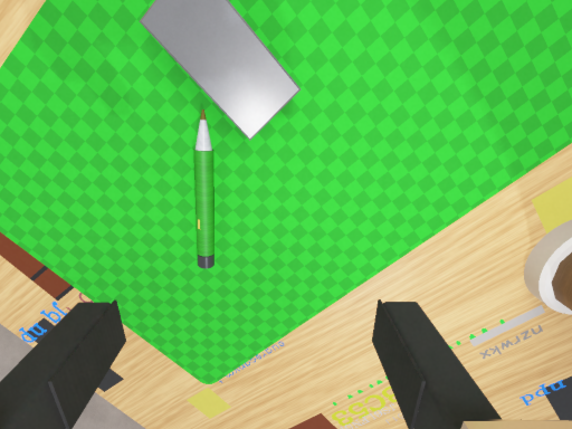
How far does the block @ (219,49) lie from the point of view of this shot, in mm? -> Close to 174 mm.
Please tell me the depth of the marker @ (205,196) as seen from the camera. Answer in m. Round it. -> I'd say 0.24 m.
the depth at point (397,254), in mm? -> The camera is 277 mm from point (397,254).
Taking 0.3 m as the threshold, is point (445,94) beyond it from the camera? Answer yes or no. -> no
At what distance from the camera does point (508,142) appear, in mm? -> It's 247 mm away.
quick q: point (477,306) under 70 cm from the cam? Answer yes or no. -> yes
